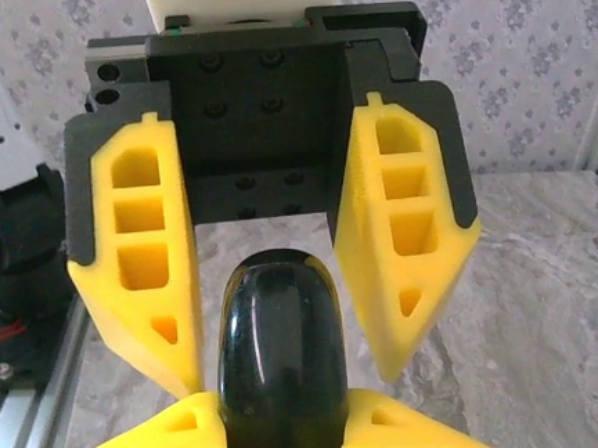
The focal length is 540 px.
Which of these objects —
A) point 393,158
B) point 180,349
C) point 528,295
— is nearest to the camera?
point 180,349

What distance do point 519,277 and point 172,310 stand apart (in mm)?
568

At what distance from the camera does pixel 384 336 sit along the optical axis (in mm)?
120

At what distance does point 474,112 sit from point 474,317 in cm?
38.5

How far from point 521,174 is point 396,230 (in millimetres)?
767

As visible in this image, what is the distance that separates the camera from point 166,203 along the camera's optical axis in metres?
0.12

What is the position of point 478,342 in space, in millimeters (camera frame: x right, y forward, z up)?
(170, 519, -112)

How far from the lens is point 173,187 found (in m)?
0.12

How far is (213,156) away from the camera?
0.16 meters

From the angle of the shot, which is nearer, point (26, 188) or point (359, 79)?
point (359, 79)

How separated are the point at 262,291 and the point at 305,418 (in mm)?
20

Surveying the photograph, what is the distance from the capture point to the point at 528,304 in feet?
1.86

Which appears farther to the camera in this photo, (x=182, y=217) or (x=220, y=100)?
(x=220, y=100)

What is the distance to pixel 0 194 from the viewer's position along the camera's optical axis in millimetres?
422

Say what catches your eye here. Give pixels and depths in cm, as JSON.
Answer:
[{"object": "glossy black charging case", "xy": [277, 374], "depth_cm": 7.7}]

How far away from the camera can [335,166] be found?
165 millimetres

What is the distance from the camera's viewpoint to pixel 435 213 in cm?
12.5

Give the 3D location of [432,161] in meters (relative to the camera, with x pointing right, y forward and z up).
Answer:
(0.032, 0.130, 0.015)
